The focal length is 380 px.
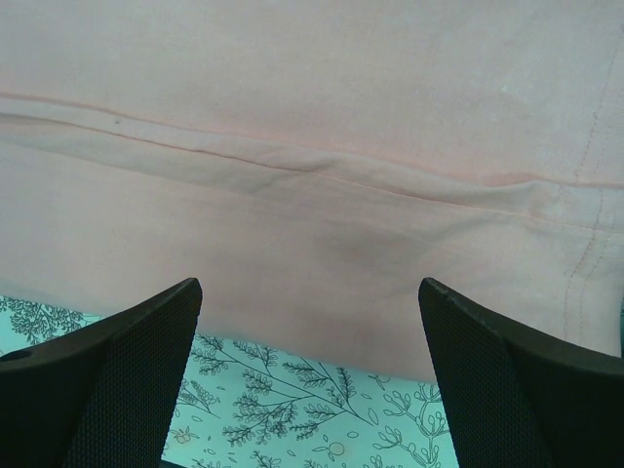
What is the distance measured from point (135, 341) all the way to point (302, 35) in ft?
0.522

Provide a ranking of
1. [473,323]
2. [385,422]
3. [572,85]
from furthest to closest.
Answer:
[385,422] > [572,85] > [473,323]

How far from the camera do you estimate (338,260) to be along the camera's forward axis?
0.204 metres

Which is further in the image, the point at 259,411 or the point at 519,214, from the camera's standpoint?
the point at 259,411

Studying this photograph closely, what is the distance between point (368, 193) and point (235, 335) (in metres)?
0.109

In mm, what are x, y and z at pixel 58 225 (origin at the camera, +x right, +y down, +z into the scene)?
(-146, -7, 218)

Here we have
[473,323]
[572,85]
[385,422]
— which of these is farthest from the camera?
[385,422]

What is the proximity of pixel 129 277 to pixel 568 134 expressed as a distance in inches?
9.52

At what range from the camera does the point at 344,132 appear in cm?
19.2

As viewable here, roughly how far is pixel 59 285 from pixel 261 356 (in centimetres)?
12.7

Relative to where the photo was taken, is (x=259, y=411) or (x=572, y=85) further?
(x=259, y=411)

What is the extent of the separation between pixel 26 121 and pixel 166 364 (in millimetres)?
180

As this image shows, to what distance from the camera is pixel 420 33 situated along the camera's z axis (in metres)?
0.180

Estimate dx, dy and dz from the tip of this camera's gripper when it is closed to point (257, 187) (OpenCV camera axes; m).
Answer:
(-0.027, -0.046, 0.052)

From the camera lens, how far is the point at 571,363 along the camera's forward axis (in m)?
0.069

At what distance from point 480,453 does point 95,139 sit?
0.730ft

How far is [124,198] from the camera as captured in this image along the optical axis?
0.691 feet

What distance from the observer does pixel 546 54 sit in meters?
0.176

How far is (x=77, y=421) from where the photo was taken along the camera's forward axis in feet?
0.237

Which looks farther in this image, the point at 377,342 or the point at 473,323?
the point at 377,342

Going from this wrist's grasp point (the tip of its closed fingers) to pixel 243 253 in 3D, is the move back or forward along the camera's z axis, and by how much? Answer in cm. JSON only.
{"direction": "forward", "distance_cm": 6.0}

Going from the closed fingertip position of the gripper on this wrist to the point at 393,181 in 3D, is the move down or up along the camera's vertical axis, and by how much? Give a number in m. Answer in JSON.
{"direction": "up", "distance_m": 0.048}

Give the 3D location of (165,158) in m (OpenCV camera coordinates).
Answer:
(-0.079, -0.043, 0.204)

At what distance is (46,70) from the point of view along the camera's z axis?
0.202 m

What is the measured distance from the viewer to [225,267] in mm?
211

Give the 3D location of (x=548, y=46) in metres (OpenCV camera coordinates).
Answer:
(0.109, -0.089, 0.175)

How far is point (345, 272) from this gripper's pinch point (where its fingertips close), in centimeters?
5.9
